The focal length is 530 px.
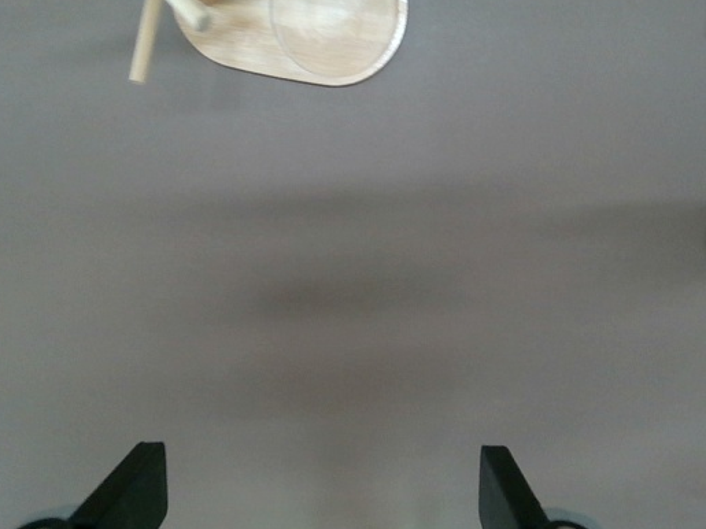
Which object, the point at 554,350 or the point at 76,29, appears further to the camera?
the point at 554,350

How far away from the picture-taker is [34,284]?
57.7 cm

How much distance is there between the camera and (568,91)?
0.524 m

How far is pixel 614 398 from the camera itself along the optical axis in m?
0.635

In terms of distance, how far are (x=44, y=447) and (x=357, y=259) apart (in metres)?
0.443

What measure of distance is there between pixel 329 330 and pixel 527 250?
23.5cm

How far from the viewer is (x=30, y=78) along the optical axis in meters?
0.512

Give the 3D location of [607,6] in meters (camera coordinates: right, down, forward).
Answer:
(0.246, -0.249, 0.500)

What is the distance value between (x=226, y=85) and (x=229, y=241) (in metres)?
0.159

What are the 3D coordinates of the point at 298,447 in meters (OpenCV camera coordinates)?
(-0.066, 0.222, 0.648)

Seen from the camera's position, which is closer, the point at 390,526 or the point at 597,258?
the point at 597,258

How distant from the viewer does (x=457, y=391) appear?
628 mm

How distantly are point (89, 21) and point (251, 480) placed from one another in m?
0.539

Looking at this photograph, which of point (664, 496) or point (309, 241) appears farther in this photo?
point (664, 496)

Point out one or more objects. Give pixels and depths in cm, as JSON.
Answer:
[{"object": "rack", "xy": [314, 8], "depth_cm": 49.1}]

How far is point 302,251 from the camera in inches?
22.49

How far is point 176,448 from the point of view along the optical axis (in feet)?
2.122

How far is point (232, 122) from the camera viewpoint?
0.528m
